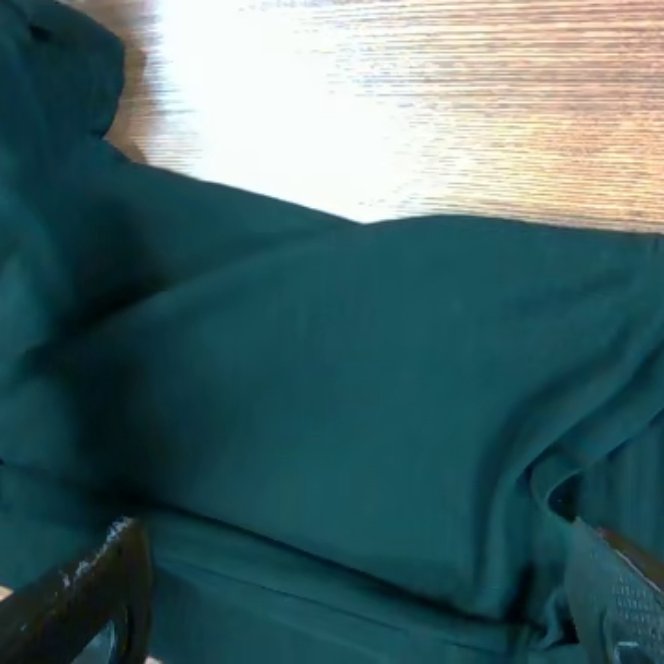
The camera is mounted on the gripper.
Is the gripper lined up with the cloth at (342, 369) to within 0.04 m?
No.
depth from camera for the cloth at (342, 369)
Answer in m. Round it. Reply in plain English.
It's 0.30 m away.
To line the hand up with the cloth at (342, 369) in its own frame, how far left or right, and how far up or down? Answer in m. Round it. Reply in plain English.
You'd move 0.02 m left and 0.07 m down.
